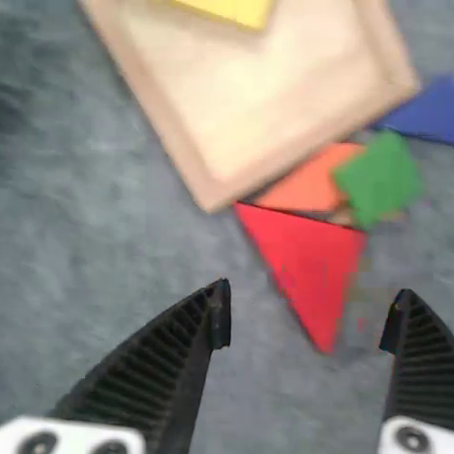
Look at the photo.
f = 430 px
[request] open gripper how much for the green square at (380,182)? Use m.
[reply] roughly 0.037 m
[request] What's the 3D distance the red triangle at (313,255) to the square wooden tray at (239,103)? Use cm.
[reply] roughly 8.3 cm
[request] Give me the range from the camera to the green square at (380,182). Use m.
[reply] roughly 0.209 m
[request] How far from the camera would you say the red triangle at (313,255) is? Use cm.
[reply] roughly 21.3 cm
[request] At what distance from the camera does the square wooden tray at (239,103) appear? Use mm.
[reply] roughly 208 mm
